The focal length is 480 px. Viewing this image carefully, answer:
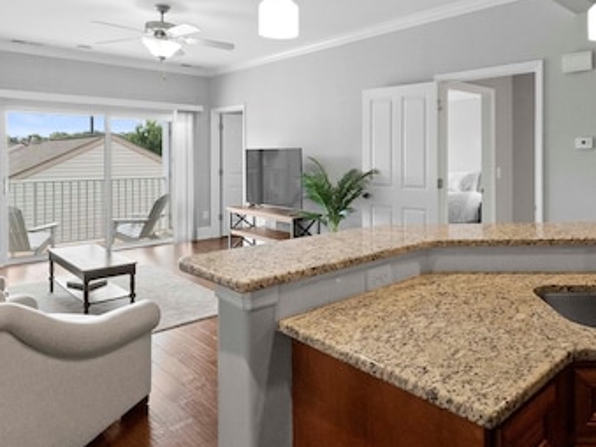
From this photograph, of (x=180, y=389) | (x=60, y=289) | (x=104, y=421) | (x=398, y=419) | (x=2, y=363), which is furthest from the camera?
(x=60, y=289)

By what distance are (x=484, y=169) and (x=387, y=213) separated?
4.63 feet

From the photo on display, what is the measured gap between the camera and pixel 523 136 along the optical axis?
5682 mm

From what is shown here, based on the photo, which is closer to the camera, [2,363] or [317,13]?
[2,363]

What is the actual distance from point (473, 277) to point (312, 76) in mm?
4714

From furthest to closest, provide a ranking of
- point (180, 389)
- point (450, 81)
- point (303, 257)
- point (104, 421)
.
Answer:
1. point (450, 81)
2. point (180, 389)
3. point (104, 421)
4. point (303, 257)

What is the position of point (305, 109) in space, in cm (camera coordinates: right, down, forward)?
(12, -147, 612)

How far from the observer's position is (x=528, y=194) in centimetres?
571

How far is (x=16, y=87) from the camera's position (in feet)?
21.1

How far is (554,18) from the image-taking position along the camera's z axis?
3.45 metres

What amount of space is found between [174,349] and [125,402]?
987 millimetres

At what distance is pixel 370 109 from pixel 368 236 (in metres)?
3.46

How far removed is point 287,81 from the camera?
638cm

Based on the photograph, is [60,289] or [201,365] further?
[60,289]

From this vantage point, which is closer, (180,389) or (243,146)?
(180,389)

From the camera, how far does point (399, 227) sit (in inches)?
83.9

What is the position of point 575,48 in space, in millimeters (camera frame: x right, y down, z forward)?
(2144, -1345, 3351)

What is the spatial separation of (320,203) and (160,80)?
3634 millimetres

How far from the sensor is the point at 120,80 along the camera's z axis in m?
7.14

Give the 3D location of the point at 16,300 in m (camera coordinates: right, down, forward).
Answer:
(-1.28, 0.33, 2.50)

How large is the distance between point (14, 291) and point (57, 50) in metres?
3.24

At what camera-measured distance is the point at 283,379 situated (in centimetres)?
144

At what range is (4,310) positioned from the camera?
1982 millimetres
